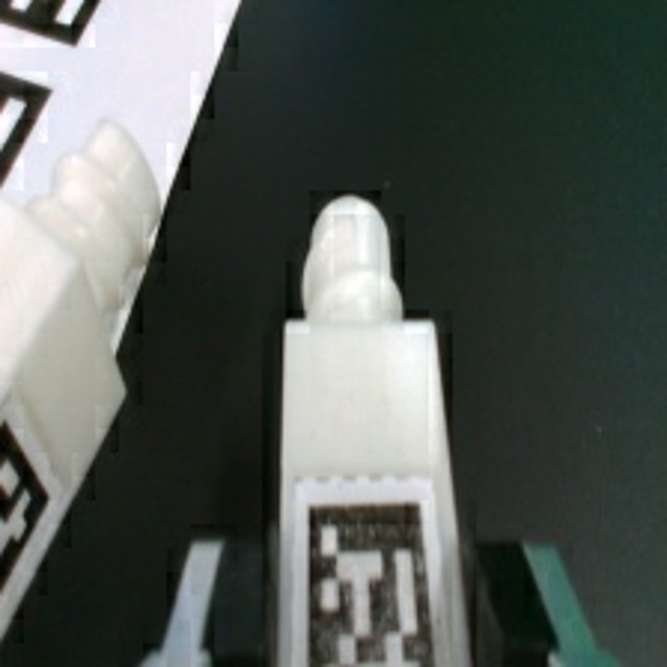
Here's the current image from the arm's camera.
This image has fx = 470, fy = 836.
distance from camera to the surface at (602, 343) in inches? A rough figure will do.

The camera sees the surface at (602, 343) at a depth of 5 inches.

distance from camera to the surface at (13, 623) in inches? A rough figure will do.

The camera sees the surface at (13, 623) at a depth of 4 inches.

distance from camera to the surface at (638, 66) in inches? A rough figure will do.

The camera sees the surface at (638, 66) at a depth of 7 inches.

